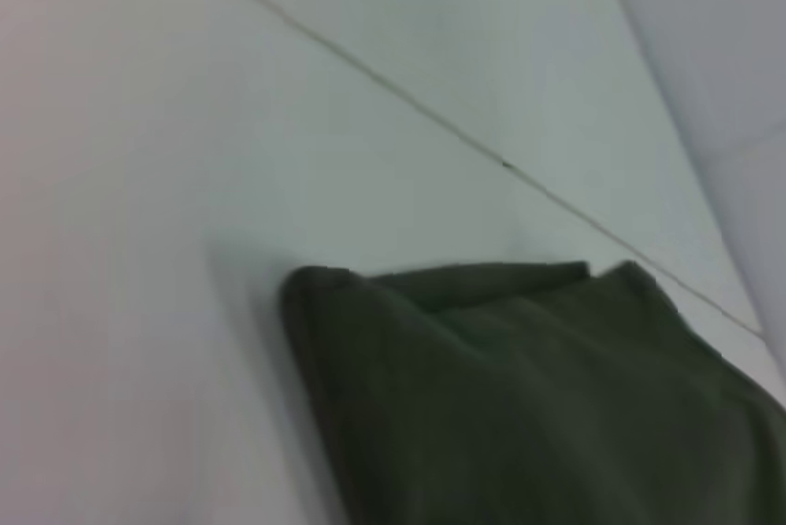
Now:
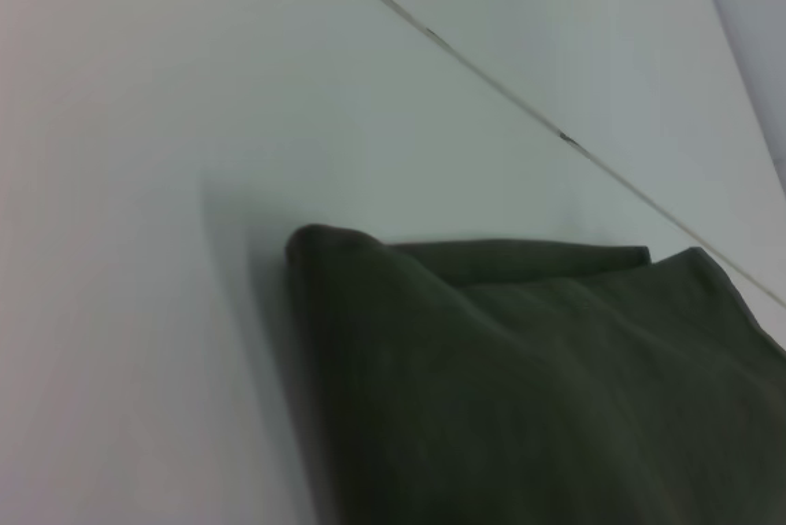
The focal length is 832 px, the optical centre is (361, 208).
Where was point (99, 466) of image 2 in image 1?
[145, 488]
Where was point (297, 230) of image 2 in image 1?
[292, 273]
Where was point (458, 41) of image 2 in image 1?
[405, 83]
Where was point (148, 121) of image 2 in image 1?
[154, 184]
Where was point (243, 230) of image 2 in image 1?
[240, 274]
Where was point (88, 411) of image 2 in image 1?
[132, 442]
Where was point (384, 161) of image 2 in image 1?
[351, 200]
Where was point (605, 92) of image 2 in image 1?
[538, 117]
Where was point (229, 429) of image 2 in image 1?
[245, 449]
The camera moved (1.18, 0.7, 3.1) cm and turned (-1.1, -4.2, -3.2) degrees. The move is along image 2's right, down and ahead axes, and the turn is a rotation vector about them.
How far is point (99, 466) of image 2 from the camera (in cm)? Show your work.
In image 1: (145, 488)
Lens distortion: small
Without the rotation = (145, 488) rotated by (1.1, 4.2, 3.2) degrees = (196, 455)
Shift in x = 196 - 99 = 97 px
Pixels from centre = 196 - 361 = -165 px
Depth = (focal length · move right - pixels from centre · move ahead) / shift = (832 · 1.18 - (-165) · 3.1) / 97 = (981.76 - (-511.5)) / 97 = 1493.26 / 97 = 15.4 cm
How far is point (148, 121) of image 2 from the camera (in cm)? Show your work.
In image 1: (154, 184)
Lens distortion: small
Without the rotation = (154, 184) rotated by (1.1, 4.2, 3.2) degrees = (220, 159)
Shift in x = 220 - 148 = 72 px
Pixels from centre = 220 - 361 = -141 px
Depth = (focal length · move right - pixels from centre · move ahead) / shift = (832 · 1.18 - (-141) · 3.1) / 72 = (981.76 - (-437.1)) / 72 = 1418.86 / 72 = 19.7 cm
